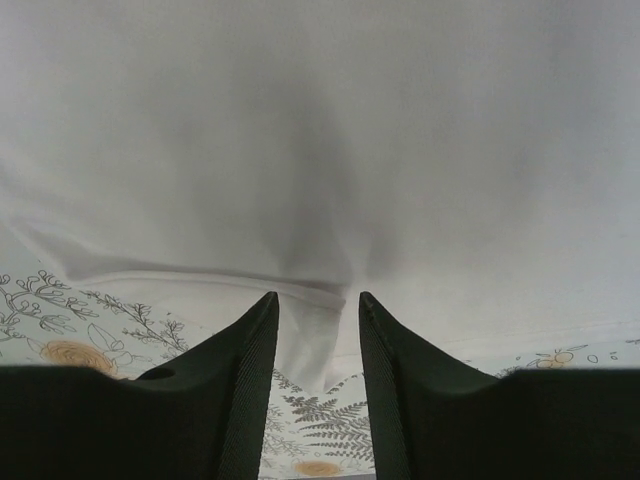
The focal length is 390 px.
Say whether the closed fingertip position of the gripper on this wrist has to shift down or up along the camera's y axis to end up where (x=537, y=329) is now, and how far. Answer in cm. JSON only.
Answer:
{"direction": "down", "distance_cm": 2.0}

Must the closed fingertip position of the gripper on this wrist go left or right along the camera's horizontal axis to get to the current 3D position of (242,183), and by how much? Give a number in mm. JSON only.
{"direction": "left", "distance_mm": 24}

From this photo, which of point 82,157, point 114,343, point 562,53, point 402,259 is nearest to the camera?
point 562,53

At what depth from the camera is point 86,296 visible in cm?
18.0

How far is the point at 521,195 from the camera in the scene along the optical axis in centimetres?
12.7

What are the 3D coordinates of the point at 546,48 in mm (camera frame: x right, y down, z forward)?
(56, -48, 96)

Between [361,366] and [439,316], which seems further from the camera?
[361,366]

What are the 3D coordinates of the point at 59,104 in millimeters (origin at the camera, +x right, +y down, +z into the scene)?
(-76, -41, 113)

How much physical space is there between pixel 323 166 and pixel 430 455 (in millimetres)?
89

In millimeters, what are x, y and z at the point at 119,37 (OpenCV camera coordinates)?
(-51, -53, 100)

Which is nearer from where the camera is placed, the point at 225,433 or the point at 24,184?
the point at 225,433

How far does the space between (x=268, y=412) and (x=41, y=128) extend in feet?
0.359

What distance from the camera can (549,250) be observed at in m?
0.143

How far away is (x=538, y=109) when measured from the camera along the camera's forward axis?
0.351 ft

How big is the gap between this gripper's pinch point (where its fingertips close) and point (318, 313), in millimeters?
32

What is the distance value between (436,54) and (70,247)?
15.0 centimetres

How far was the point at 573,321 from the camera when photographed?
17.3 centimetres

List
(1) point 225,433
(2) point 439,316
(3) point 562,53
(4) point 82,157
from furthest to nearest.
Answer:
1. (2) point 439,316
2. (4) point 82,157
3. (3) point 562,53
4. (1) point 225,433

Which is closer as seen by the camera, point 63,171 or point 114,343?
point 63,171

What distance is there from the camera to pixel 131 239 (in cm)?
15.1

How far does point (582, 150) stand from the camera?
114 millimetres

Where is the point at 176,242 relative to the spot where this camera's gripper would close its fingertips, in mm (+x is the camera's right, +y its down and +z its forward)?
(-54, -20, 2)

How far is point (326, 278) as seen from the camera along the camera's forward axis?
161mm

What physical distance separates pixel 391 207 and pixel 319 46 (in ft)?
0.186

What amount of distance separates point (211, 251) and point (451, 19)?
0.365ft

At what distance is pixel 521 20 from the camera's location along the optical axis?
9.2 cm

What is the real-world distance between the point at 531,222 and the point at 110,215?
15.0 cm
